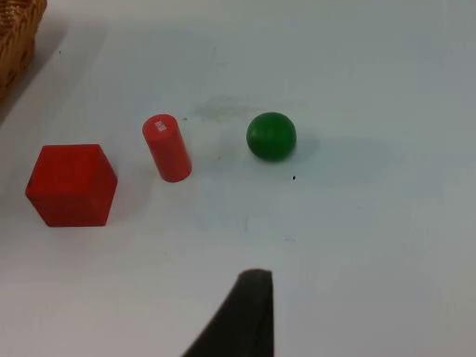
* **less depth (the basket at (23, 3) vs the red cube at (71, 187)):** The red cube
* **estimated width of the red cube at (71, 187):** 7.2 centimetres
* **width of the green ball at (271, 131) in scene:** 4.4 centimetres
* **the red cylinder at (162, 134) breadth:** 2.8 centimetres
